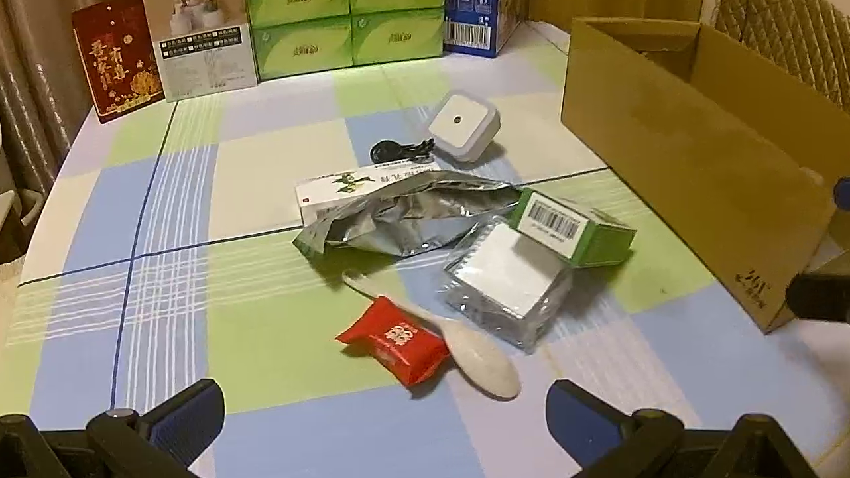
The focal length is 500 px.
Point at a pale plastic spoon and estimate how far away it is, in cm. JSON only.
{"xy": [475, 352], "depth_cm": 29.3}
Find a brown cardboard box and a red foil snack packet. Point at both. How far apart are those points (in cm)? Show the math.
Brown cardboard box: at (728, 146), depth ≈ 29.4 cm
Red foil snack packet: at (412, 352), depth ≈ 28.7 cm
Gap across the image ≈ 27.4 cm
Depth gap = 29.4 - 28.7 = 0.7 cm
Distance = √(gap across the image² + depth gap²) = √(27.4² + 0.7²) = 27.4 cm
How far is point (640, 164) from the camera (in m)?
0.41
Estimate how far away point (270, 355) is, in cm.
31.7
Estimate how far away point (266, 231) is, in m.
0.41
